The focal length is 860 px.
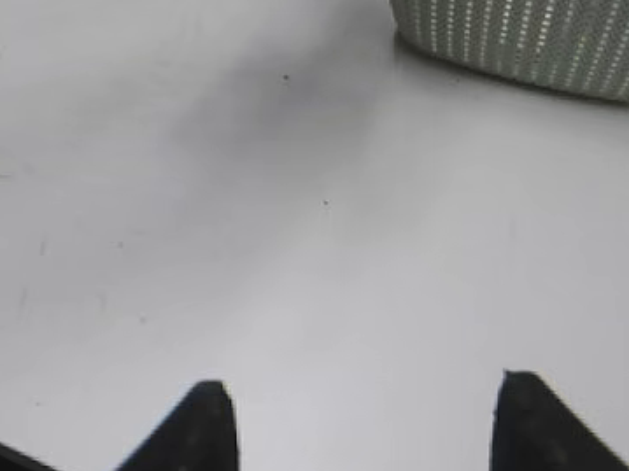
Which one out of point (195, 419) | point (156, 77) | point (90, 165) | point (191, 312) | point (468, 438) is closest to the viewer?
point (195, 419)

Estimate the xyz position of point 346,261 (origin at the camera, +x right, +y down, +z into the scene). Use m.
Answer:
(0.016, 0.013, 0.428)

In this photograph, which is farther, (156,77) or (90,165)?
(156,77)

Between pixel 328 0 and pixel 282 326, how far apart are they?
0.26 metres

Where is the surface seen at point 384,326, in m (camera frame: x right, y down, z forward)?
(0.033, 0.043, 0.402)

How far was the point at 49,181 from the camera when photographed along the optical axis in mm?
466

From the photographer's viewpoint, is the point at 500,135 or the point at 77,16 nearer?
the point at 500,135

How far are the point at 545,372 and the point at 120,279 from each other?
20.7cm

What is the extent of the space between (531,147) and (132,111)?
227 mm

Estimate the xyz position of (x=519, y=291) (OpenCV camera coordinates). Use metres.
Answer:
(0.100, 0.027, 0.415)

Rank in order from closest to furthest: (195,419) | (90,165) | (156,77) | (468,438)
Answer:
1. (195,419)
2. (468,438)
3. (90,165)
4. (156,77)

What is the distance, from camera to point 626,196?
0.46 metres

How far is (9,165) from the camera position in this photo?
473 millimetres

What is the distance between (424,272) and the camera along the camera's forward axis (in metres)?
0.42

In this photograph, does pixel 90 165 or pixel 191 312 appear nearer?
pixel 191 312

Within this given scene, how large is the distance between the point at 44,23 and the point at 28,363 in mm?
248

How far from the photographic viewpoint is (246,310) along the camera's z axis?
1.344 feet

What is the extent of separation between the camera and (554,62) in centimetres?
49.0

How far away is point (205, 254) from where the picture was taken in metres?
0.43

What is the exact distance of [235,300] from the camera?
0.41m

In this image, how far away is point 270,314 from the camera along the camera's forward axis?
408 millimetres

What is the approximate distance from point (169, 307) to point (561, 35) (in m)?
0.26

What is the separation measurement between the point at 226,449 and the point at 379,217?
34.4 centimetres
